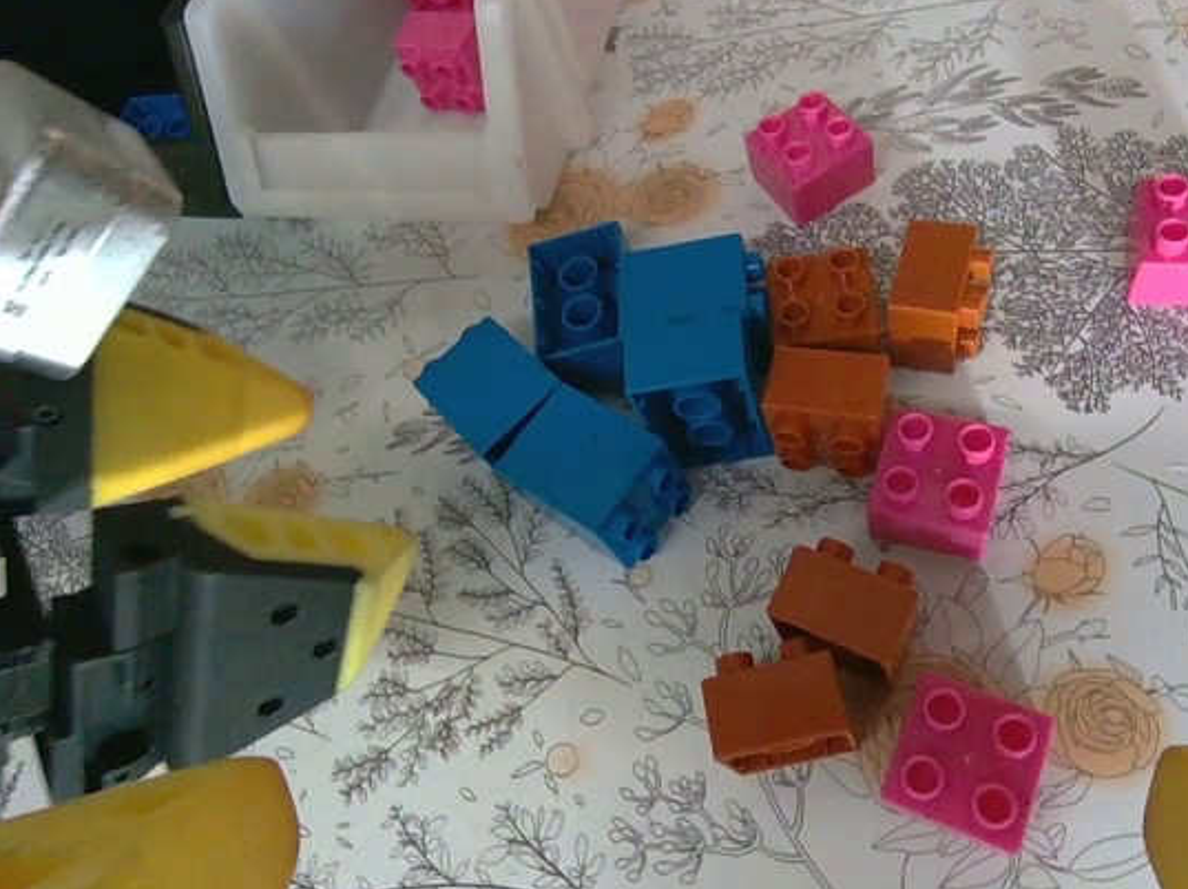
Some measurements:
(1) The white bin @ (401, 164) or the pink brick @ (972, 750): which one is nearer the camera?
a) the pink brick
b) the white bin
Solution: a
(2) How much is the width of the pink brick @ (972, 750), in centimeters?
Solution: 3.1 cm
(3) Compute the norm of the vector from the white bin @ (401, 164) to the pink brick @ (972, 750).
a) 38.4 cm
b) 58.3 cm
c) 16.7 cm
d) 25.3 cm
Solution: d
